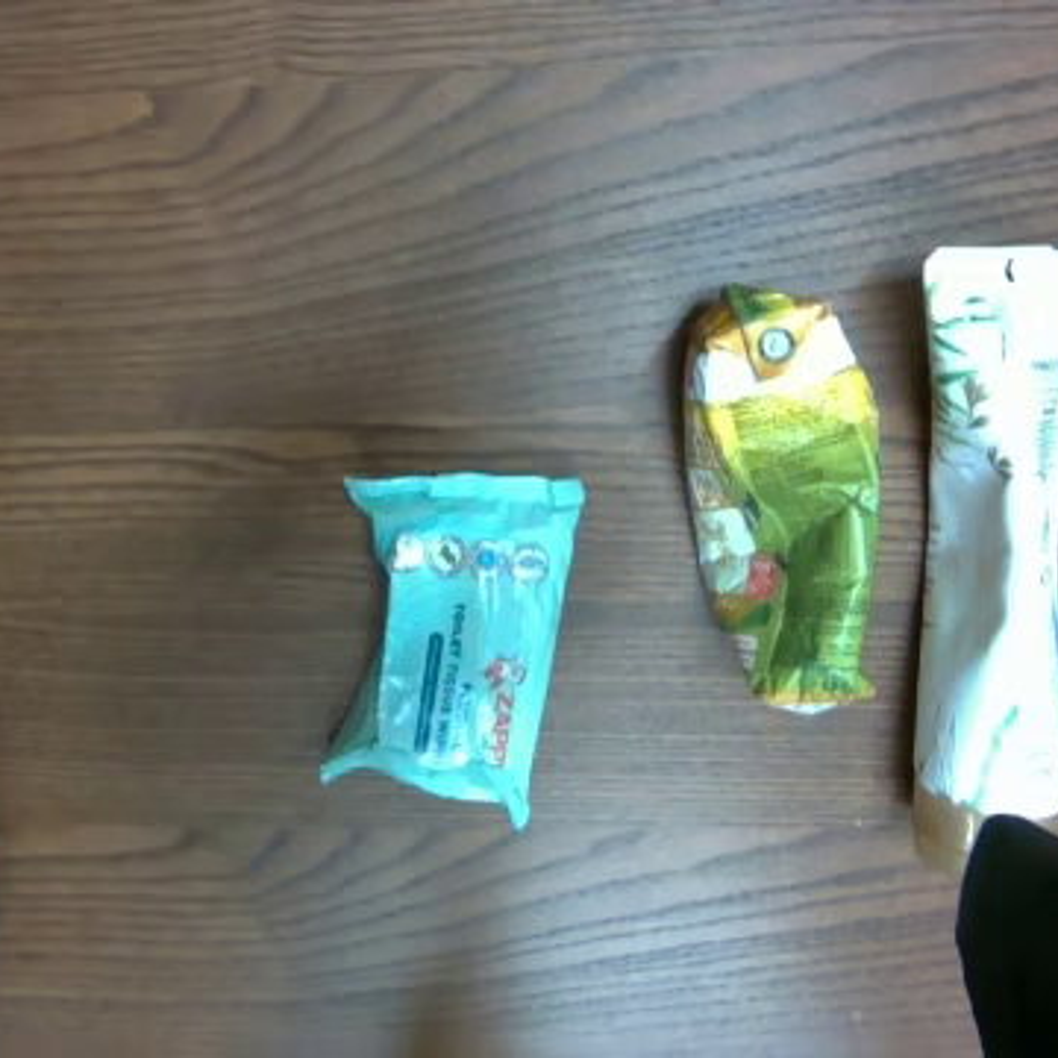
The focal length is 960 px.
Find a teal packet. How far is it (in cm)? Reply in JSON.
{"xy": [474, 530], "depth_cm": 34.1}
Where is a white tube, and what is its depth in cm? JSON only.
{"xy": [997, 759], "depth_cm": 31.0}
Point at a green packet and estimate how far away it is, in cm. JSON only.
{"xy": [780, 401], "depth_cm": 29.3}
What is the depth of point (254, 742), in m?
0.385
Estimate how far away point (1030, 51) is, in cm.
31.6
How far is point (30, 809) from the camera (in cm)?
40.0
